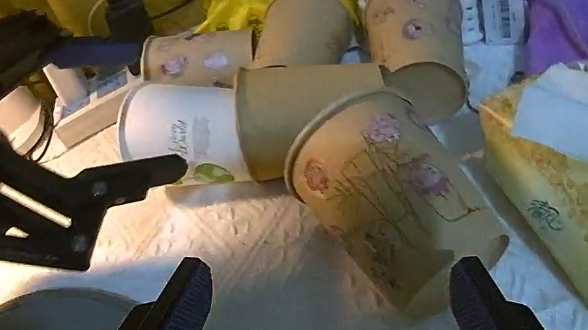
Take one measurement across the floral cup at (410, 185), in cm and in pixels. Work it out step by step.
True size ~ 5.8 cm
Edge pixels: (342, 246), (449, 152)
Size in pixels = sqrt((449 - 342)**2 + (246 - 152)**2) = 142 px
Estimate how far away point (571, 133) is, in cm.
14.0
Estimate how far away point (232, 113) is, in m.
0.220
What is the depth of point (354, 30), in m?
0.311
